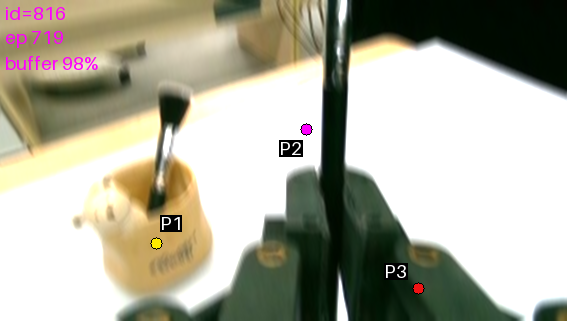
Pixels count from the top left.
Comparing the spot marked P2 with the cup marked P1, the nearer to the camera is the cup marked P1.
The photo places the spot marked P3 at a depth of 6.1 cm.
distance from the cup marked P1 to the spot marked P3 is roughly 21.9 cm
